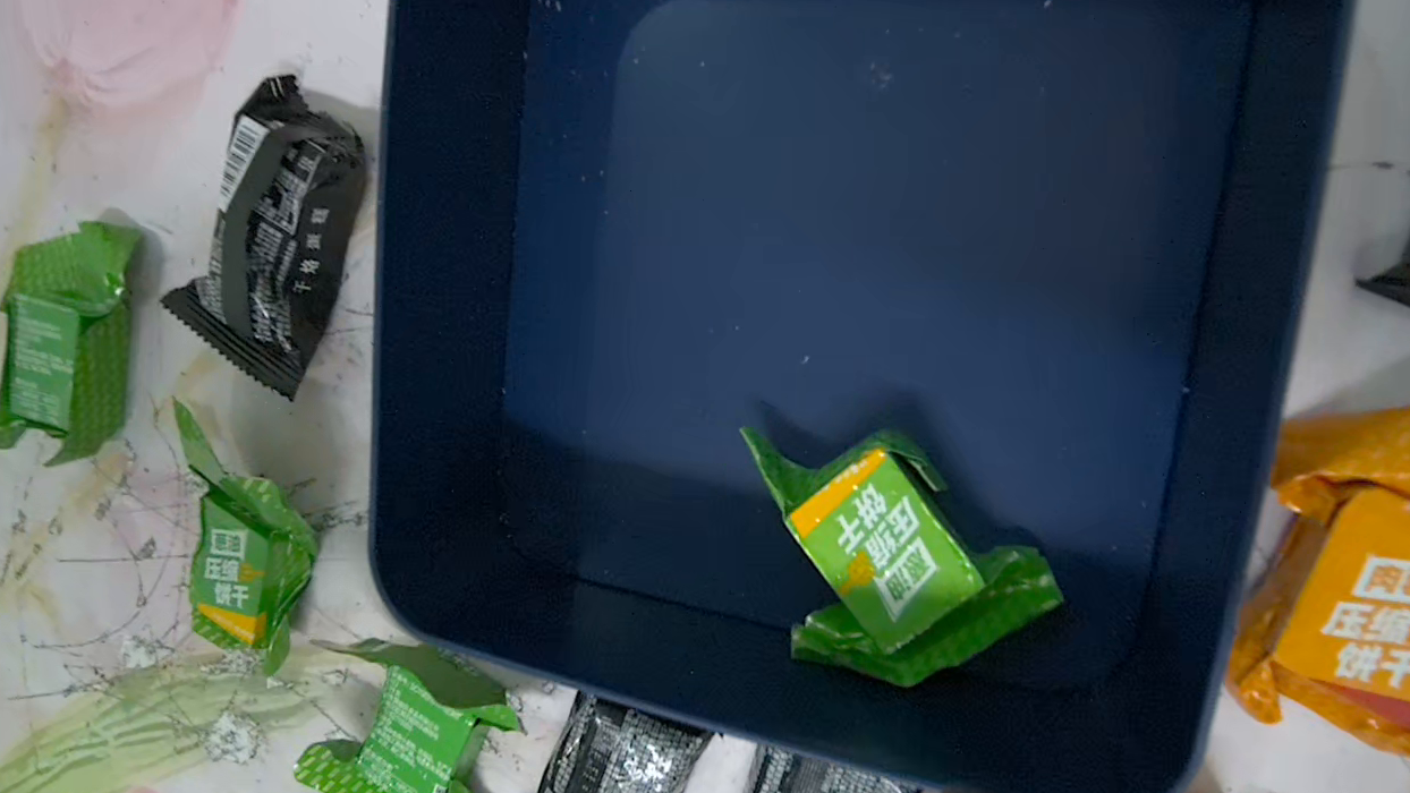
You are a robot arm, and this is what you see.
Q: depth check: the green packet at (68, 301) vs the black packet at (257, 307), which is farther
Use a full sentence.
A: Given the green packet at (68, 301) and the black packet at (257, 307), the farther one from the lens is the green packet.
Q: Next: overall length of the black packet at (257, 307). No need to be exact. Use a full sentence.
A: In the real world, the longest dimension of the black packet at (257, 307) is about 79 millimetres.
